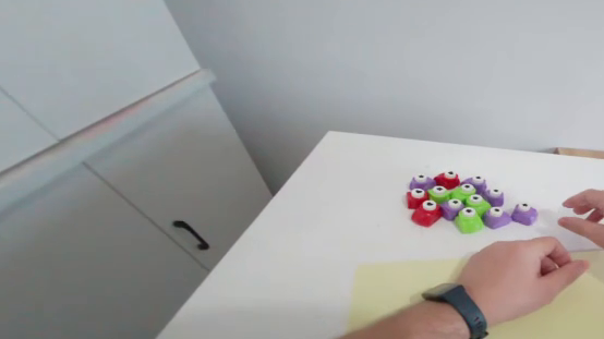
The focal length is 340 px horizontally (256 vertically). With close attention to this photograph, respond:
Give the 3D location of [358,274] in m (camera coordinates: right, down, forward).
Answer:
(0.044, 0.136, 0.356)

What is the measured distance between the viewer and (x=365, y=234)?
1.319ft

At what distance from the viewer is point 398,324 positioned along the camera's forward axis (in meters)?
0.23

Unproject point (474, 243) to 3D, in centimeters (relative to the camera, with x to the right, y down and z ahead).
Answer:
(17.3, 10.9, 35.7)

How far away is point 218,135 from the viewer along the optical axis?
102.3 cm

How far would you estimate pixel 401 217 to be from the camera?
41.4cm

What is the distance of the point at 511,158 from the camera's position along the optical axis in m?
0.46

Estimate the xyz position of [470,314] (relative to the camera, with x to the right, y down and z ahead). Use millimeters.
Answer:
(109, 146, 229)

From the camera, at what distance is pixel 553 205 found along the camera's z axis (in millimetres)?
368

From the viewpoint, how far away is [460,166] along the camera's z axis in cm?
46.5

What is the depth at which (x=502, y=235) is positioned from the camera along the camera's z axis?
356mm

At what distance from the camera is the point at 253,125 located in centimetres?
115.7
